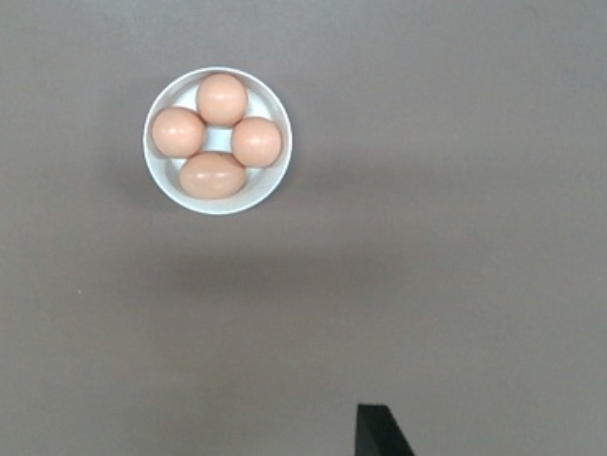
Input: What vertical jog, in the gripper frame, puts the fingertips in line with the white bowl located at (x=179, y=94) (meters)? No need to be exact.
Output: Go 0.09 m up.
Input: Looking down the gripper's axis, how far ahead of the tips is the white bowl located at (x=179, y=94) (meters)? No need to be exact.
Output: Around 0.37 m to go.
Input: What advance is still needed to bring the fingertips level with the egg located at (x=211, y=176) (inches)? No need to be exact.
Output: The egg located at (x=211, y=176): 14 in.
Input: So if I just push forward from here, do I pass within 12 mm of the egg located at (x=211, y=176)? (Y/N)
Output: N
